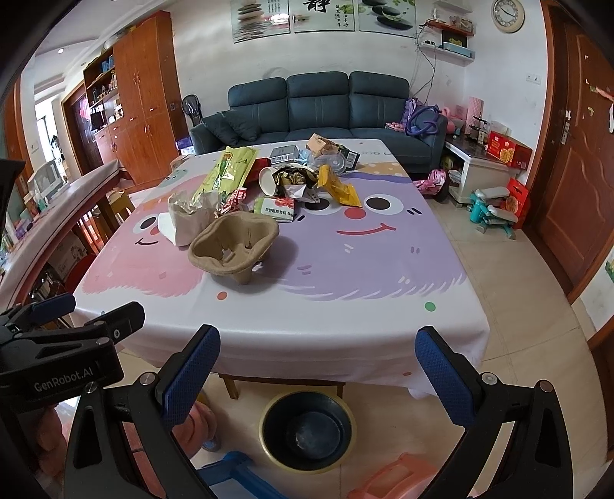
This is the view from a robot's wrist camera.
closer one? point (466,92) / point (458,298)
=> Point (458,298) is nearer the lens.
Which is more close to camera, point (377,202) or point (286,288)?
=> Point (286,288), it seems.
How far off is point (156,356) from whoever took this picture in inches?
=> 9.4 in from the camera.
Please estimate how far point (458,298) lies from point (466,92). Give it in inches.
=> Straight line: 96.6 in.
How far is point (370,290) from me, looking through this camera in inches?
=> Close to 10.0 in.
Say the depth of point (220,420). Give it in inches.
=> Around 27.6 in.
